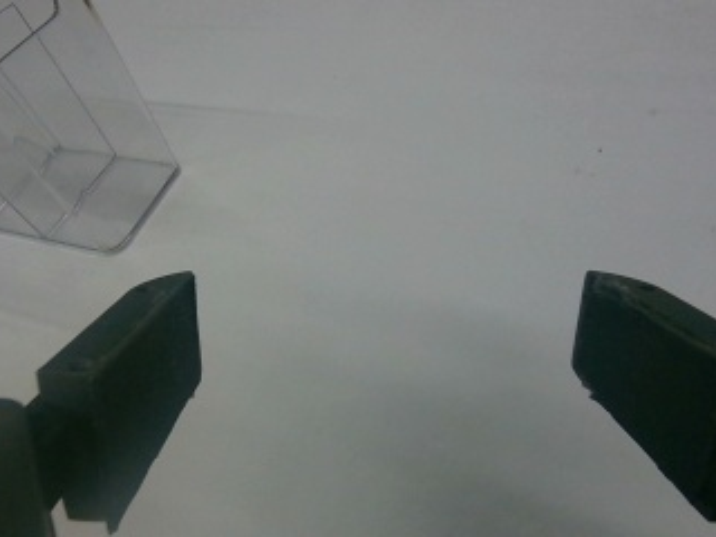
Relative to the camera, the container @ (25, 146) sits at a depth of 16.4 centimetres.
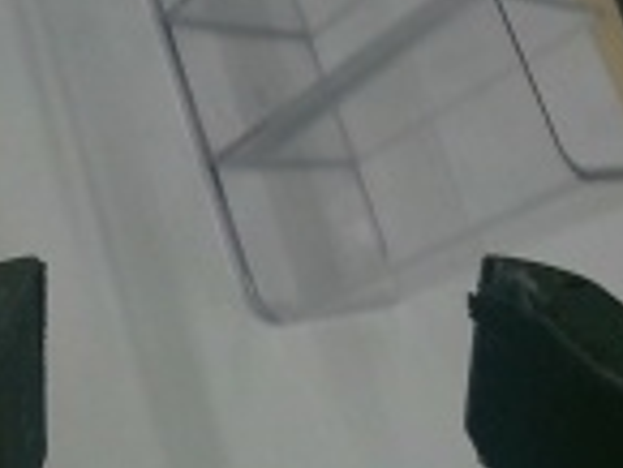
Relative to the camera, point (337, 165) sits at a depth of 20.7 centimetres.
